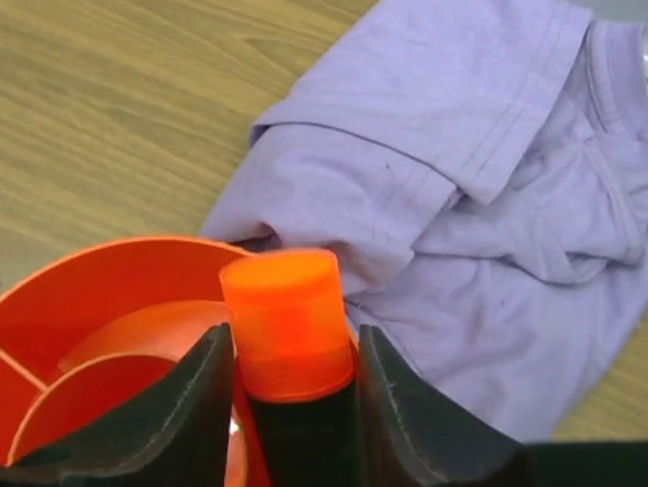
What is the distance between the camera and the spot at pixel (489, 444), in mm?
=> approximately 78 millimetres
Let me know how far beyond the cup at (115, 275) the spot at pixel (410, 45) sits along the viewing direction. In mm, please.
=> approximately 108 millimetres
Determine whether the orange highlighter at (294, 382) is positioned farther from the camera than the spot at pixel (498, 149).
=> no
